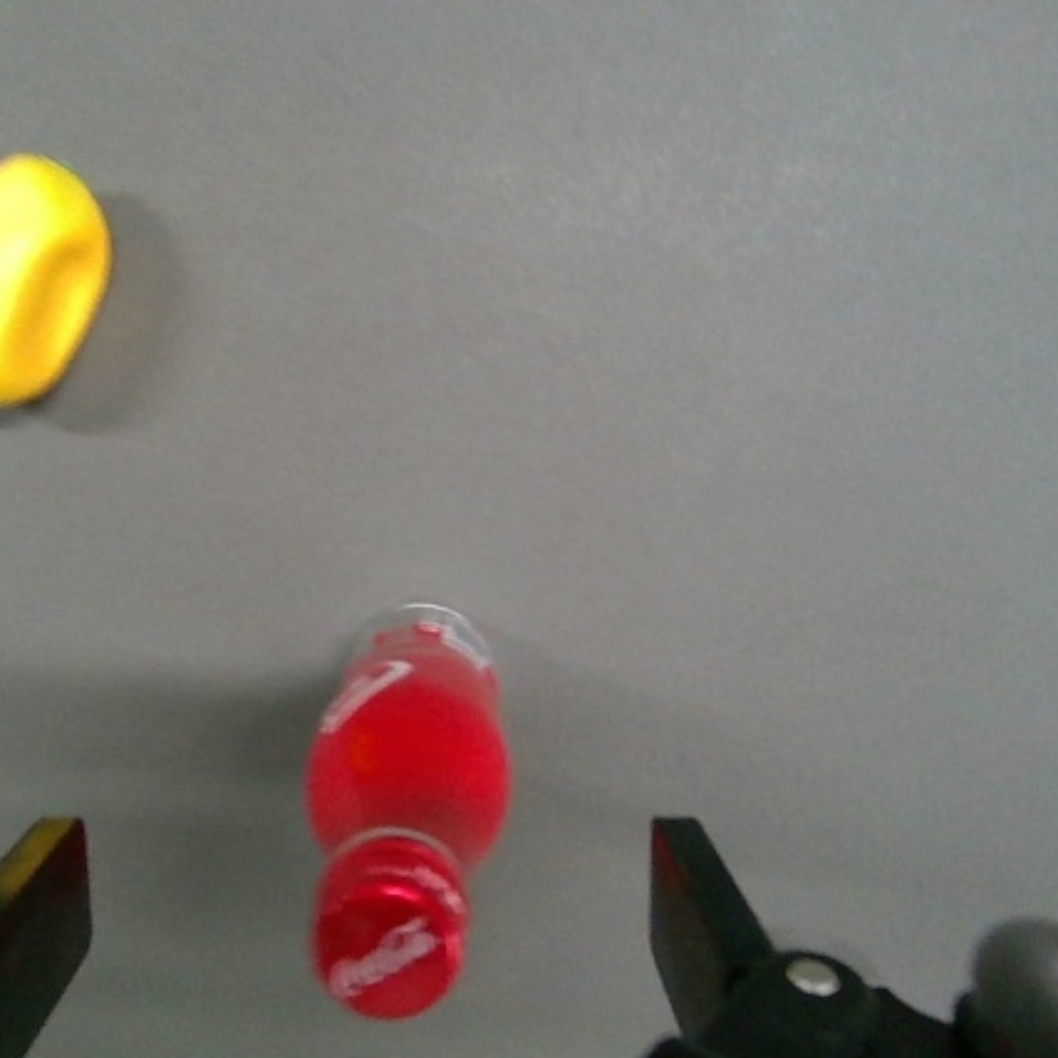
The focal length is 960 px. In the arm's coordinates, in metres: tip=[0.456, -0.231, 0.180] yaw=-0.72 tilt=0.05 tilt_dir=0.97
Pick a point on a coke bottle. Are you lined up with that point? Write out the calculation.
Coke bottle: pixel (407, 806)
Where the gripper would land: (376, 730)
Error right in the picture ≈ 0.007 m
Error up in the picture ≈ -0.011 m
Picture right, in the arm's axes = (cos(yaw), sin(yaw)) = (cos(-0.72), sin(-0.72)) = (0.752, -0.659)
Picture up, in the arm's axes = (-sin(yaw), cos(yaw)) = (0.659, 0.752)
Move = error right × picture right + error up × picture up = 0.007 × (0.752, -0.659) + (-0.011) × (0.659, 0.752) = (-0.002, -0.013) m
New position = tip + move = (0.456, -0.231) + (-0.002, -0.013) = (0.454, -0.244) m
Distance to move = √((-0.002)² + (-0.013)²) = 0.013 m
Lined up (within 0.02 m)? 0.013 < 0.02, so yes
